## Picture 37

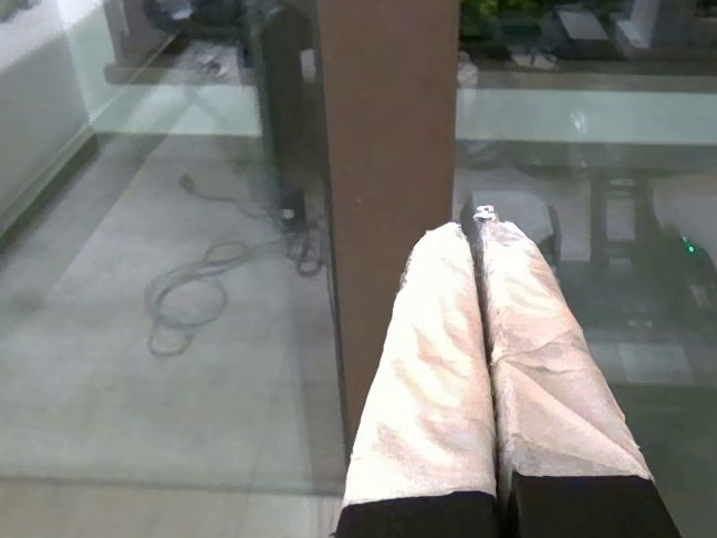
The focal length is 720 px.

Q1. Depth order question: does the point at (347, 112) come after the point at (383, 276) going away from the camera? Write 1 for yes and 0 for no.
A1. 0

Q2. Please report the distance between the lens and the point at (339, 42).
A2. 38.1 centimeters

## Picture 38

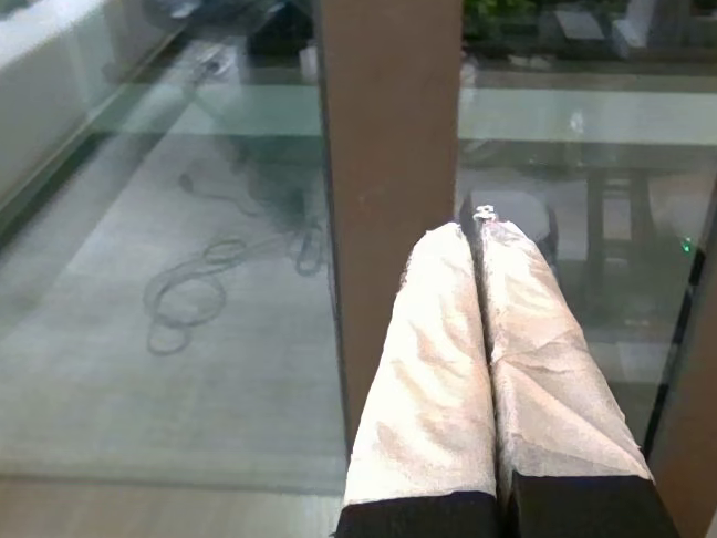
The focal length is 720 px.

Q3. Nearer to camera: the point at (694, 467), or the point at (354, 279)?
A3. The point at (354, 279)

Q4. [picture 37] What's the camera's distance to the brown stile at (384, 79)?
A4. 39.2 centimeters

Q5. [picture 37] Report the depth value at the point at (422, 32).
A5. 37.6 centimeters

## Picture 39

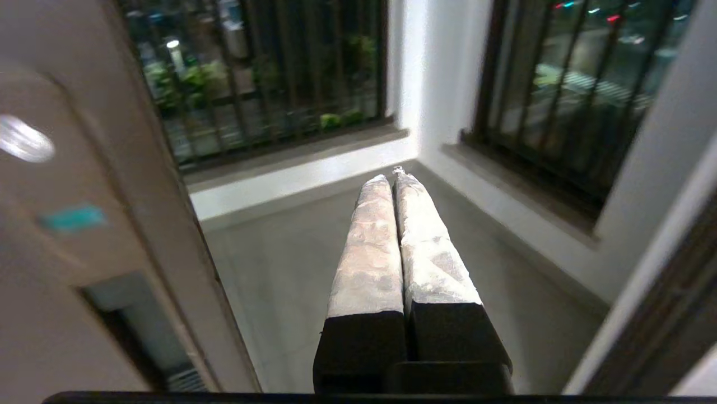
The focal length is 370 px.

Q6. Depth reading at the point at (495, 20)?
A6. 154.3 centimeters

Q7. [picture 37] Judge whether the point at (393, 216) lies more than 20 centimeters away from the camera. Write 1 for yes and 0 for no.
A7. 1

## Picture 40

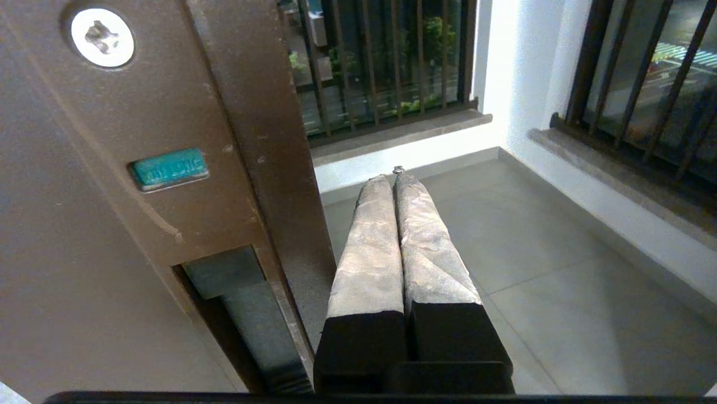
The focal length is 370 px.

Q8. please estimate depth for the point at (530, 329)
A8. 122.0 centimeters

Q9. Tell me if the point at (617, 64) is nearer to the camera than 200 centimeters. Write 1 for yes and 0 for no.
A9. 1

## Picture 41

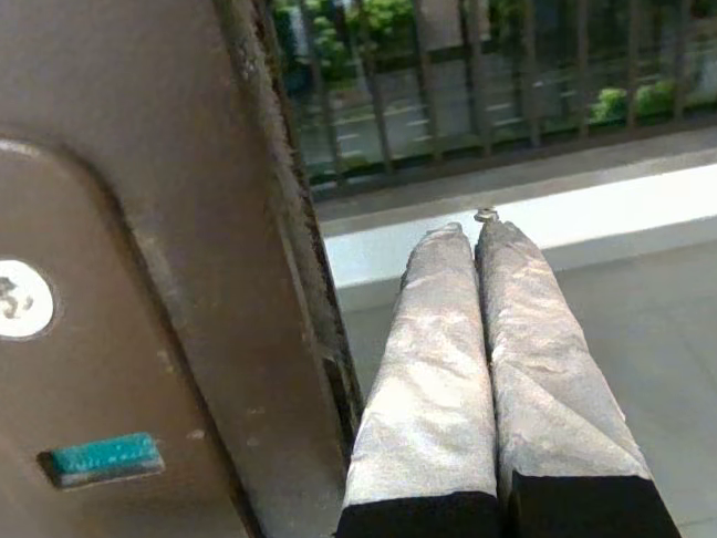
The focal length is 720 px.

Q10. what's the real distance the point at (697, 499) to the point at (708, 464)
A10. 8.8 centimeters

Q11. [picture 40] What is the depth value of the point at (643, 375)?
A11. 106.9 centimeters

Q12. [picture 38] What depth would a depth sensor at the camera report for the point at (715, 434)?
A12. 63.4 centimeters

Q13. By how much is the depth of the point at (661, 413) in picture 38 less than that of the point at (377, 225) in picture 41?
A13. 122.4 centimeters

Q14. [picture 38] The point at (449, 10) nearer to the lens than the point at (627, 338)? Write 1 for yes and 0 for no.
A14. 1

